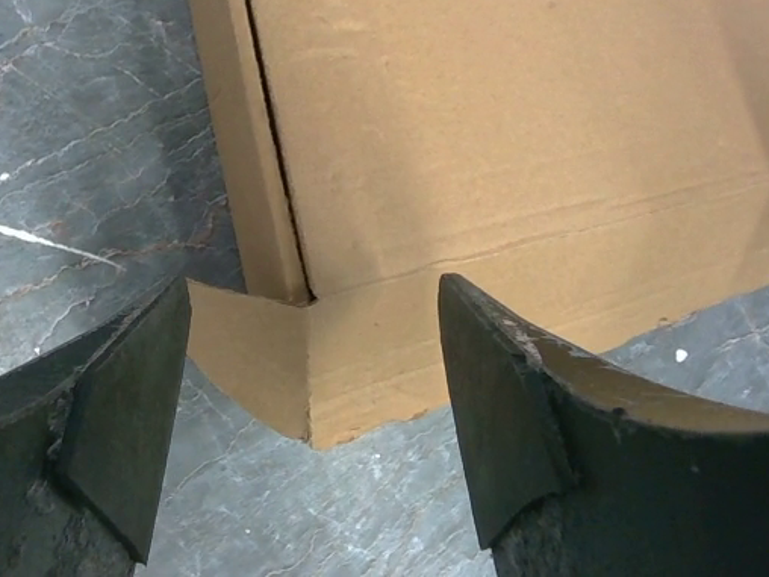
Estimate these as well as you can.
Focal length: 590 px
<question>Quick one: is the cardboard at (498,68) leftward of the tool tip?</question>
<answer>No.</answer>
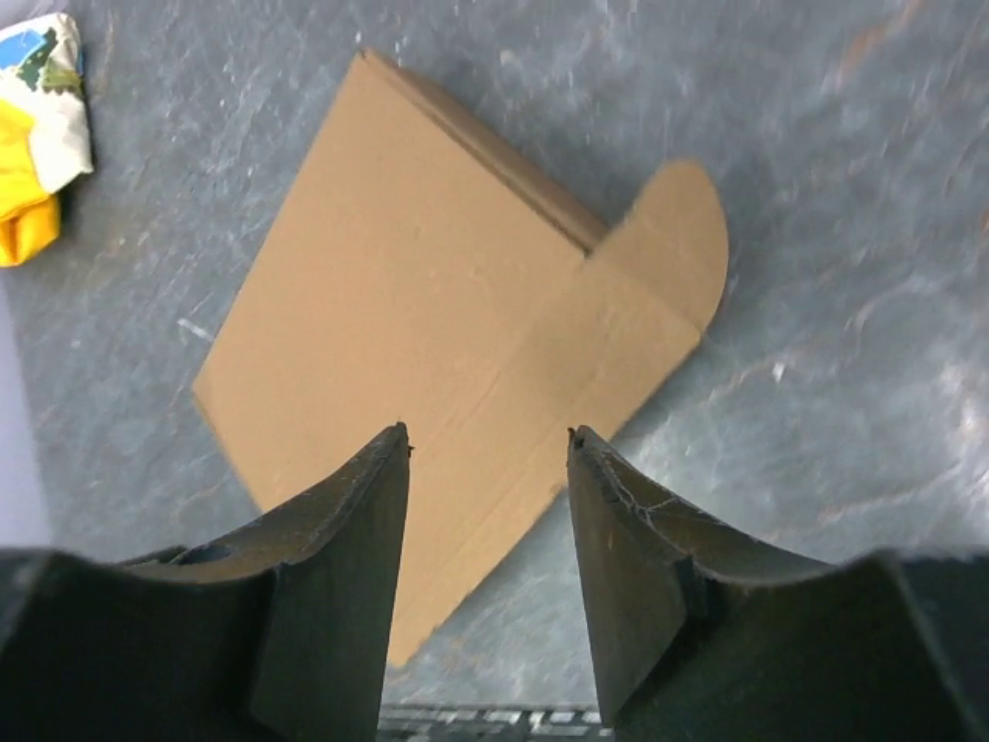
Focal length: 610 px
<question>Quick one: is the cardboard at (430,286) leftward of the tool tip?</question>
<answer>Yes.</answer>
